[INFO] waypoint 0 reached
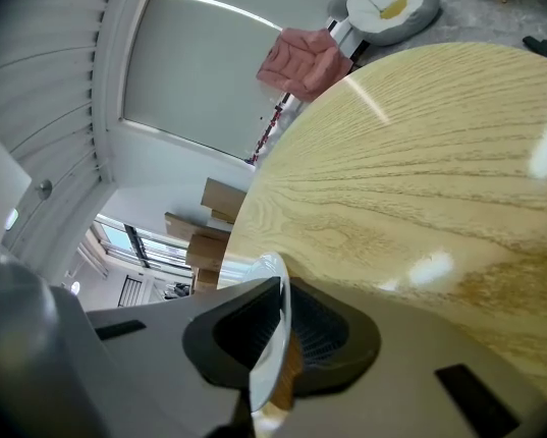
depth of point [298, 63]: 97cm
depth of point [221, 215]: 235cm
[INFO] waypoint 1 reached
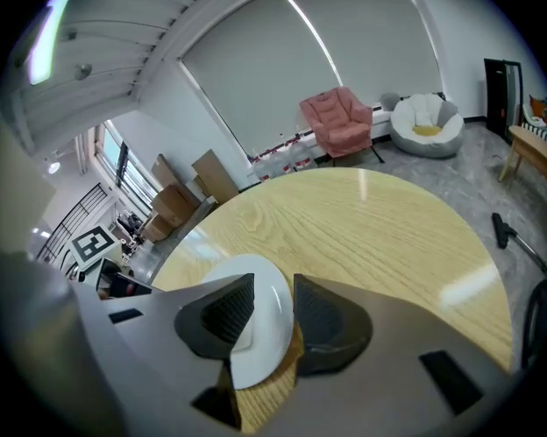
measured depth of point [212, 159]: 175cm
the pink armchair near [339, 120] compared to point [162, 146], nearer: The pink armchair near [339, 120]
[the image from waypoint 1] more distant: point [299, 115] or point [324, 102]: Point [299, 115]
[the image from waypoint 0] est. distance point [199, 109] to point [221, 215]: 149cm
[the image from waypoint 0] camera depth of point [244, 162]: 189cm
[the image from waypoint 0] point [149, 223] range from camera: 237cm
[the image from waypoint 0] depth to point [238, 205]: 222cm
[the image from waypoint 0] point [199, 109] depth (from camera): 138cm
